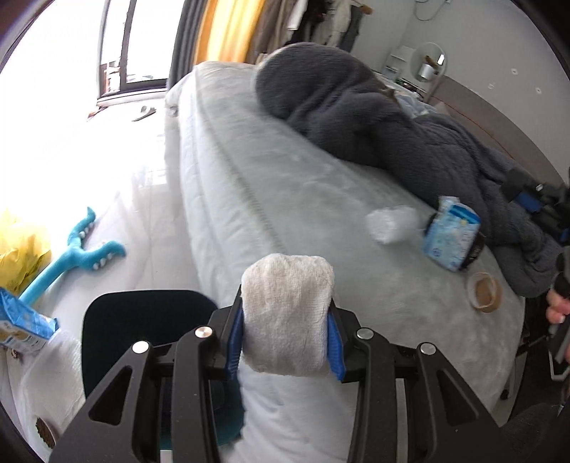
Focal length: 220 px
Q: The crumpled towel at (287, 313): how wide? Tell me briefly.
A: Width-wise, the crumpled towel at (287, 313) comes in at 3.8 cm.
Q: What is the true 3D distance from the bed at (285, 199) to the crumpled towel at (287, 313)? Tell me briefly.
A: The distance separating the bed at (285, 199) and the crumpled towel at (287, 313) is roughly 13.2 cm.
